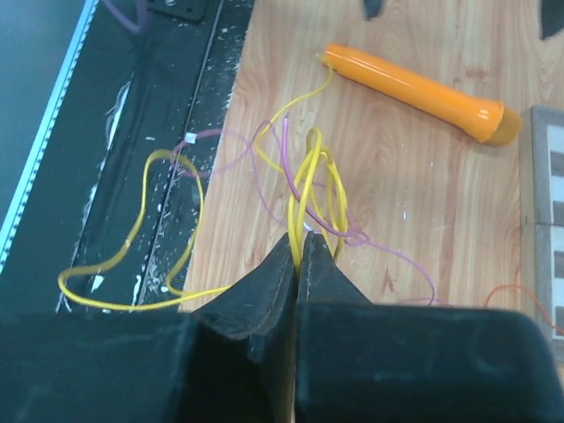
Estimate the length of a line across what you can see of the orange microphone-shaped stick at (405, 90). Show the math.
Real span: about 23.1 cm
Opposite edges: (322, 61), (518, 131)
Span in pixels = sqrt((518 - 322)^2 + (131 - 61)^2) = 208 px
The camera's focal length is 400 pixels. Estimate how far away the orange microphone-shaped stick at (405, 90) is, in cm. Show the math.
Distance = focal length * real span / span in pixels = 400 * 23.1 / 208 = 44.4 cm
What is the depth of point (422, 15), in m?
0.497
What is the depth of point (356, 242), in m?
0.420
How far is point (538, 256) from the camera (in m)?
0.430
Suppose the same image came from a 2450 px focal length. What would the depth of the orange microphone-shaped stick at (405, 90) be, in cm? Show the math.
Distance = focal length * real span / span in pixels = 2450 * 23.1 / 208 = 272.1 cm
